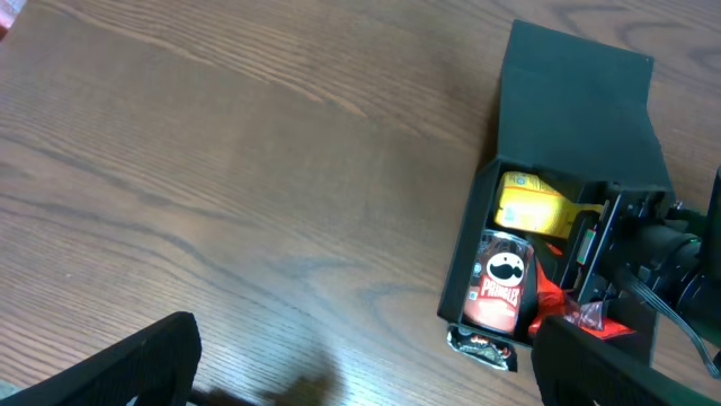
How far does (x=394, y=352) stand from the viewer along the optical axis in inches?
16.93

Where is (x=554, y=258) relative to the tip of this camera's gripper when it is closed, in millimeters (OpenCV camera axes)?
(169, 15, 223)

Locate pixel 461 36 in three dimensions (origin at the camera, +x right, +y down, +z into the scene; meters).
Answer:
(0.138, -0.234, 0.509)

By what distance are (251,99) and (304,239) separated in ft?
0.662

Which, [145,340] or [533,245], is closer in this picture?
[145,340]

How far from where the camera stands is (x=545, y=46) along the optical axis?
19.95 inches

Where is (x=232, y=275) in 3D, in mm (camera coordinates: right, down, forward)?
(-158, 88, 445)

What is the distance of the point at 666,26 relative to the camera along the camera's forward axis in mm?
516

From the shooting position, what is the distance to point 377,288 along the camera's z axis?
444 mm

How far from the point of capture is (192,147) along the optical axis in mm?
475

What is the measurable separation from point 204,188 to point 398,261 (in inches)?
10.30

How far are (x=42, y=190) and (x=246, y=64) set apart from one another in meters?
0.306

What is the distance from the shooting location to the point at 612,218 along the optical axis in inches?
10.72

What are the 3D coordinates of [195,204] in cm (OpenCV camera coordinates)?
(-21.1, 0.1, 46.1)

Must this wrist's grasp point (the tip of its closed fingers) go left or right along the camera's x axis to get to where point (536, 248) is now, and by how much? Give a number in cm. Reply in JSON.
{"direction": "right", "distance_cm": 16.7}

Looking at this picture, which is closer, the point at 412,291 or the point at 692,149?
the point at 412,291

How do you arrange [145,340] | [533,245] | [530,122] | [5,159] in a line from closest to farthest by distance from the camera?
[145,340] → [533,245] → [530,122] → [5,159]

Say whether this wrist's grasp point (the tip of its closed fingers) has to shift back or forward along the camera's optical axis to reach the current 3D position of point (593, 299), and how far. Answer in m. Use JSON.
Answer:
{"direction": "forward", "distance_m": 0.211}

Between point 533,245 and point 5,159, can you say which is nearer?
point 533,245

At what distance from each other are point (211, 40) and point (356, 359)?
18.26 inches

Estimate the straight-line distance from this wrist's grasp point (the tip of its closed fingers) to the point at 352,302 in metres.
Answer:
0.356

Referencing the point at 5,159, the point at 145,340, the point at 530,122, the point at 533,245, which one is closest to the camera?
the point at 145,340

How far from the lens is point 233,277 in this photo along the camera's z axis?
44.5cm

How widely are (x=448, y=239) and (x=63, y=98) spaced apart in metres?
0.544

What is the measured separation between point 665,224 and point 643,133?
0.687ft

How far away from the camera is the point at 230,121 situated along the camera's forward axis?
19.00 inches

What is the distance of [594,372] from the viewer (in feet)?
0.229
